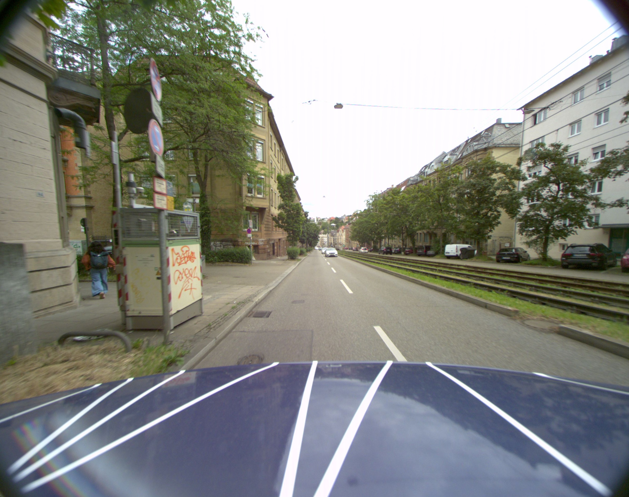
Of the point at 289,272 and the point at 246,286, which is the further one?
the point at 289,272

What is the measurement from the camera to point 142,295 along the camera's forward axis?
3437 mm

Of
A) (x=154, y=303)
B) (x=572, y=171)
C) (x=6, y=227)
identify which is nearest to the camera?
(x=154, y=303)

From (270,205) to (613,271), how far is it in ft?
89.3

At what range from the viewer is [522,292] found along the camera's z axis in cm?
742

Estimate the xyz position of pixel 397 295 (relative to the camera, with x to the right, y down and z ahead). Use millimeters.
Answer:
(2827, 1551, 7682)

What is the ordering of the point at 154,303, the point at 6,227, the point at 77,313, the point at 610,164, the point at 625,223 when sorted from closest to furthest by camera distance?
the point at 154,303, the point at 6,227, the point at 77,313, the point at 610,164, the point at 625,223

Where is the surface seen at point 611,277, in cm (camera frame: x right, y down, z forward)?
(1635, 144, 1223)

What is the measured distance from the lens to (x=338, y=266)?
65.7 ft

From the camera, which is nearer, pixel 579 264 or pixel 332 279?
pixel 332 279

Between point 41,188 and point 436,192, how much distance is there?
32.2m

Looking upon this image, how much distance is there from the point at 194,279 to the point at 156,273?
1.27 m

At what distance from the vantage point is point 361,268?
17.6m

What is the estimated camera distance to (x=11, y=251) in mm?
3983

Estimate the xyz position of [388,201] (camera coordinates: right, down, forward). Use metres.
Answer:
(14.43, -9.84, 43.70)

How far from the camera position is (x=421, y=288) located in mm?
8167

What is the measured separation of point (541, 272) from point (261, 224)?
2209 cm

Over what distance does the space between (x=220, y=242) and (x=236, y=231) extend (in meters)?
3.79

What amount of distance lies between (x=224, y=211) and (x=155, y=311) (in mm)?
16853

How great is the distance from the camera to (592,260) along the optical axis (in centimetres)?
1369

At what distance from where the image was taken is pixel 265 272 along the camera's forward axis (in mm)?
13989

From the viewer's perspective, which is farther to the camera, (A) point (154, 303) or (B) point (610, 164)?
(B) point (610, 164)

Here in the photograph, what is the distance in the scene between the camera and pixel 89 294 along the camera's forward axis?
5846mm
